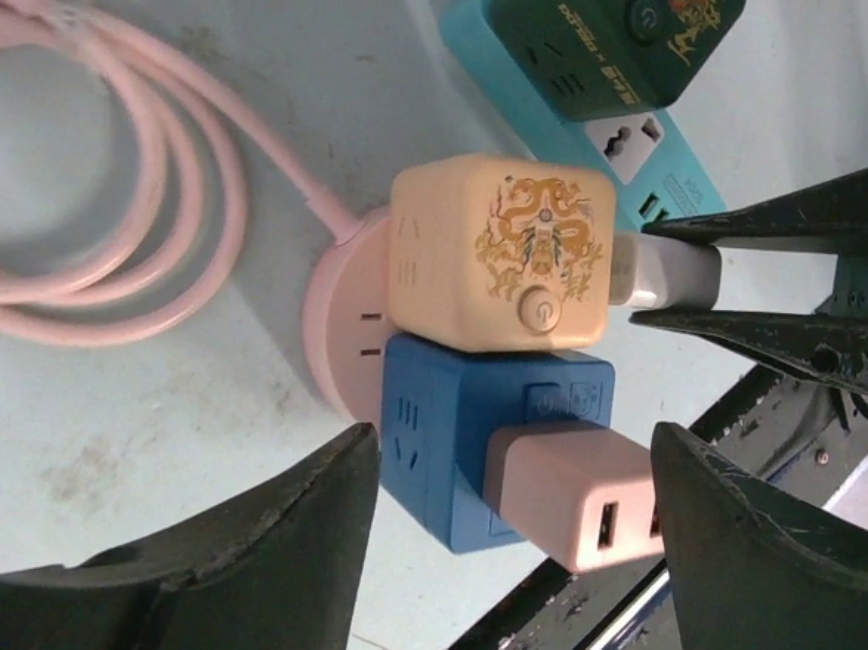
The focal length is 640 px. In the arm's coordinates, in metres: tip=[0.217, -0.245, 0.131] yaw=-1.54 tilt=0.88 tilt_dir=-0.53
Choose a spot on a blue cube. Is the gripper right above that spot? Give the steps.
Blue cube: at (457, 395)
Where the gripper would land: (426, 390)
Offset right in the image ≈ 0.004 m
Offset up in the image ≈ 0.001 m
Image right, in the arm's axes = (cos(yaw), sin(yaw)) = (cos(-1.54), sin(-1.54)) = (0.031, -1.000)
Image up, in the arm's axes = (-sin(yaw), cos(yaw)) = (1.000, 0.031)
Move = offset right * image right + offset up * image up = 0.004 * (0.031, -1.000) + 0.001 * (1.000, 0.031) = (0.001, -0.004) m
Target = tip + move = (0.217, -0.245) + (0.001, -0.004) = (0.218, -0.249) m
Length of the move = sqrt(0.001^2 + (-0.004)^2) = 0.004 m
Lined up (within 0.02 m)? 0.004 < 0.02, so yes
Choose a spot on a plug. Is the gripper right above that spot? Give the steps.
Plug: at (666, 269)
Where the gripper would land: (426, 390)
Offset right in the image ≈ 0.090 m
Offset up in the image ≈ 0.034 m
Image right, in the arm's axes = (cos(yaw), sin(yaw)) = (cos(-1.54), sin(-1.54)) = (0.031, -1.000)
Image up, in the arm's axes = (-sin(yaw), cos(yaw)) = (1.000, 0.031)
Move = offset right * image right + offset up * image up = 0.090 * (0.031, -1.000) + 0.034 * (1.000, 0.031) = (0.037, -0.089) m
Target = tip + move = (0.217, -0.245) + (0.037, -0.089) = (0.254, -0.334) m
Length of the move = sqrt(0.037^2 + (-0.089)^2) = 0.096 m
Lined up (within 0.02 m)? 0.096 >= 0.02, so no
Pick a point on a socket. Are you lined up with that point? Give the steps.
Socket: at (670, 183)
Where the gripper would land: (426, 390)
Offset right in the image ≈ 0.141 m
Offset up in the image ≈ 0.071 m
Image right, in the arm's axes = (cos(yaw), sin(yaw)) = (cos(-1.54), sin(-1.54)) = (0.031, -1.000)
Image up, in the arm's axes = (-sin(yaw), cos(yaw)) = (1.000, 0.031)
Move = offset right * image right + offset up * image up = 0.141 * (0.031, -1.000) + 0.071 * (1.000, 0.031) = (0.075, -0.139) m
Target = tip + move = (0.217, -0.245) + (0.075, -0.139) = (0.292, -0.384) m
Length of the move = sqrt(0.075^2 + (-0.139)^2) = 0.158 m
Lined up (within 0.02 m)? 0.158 >= 0.02, so no
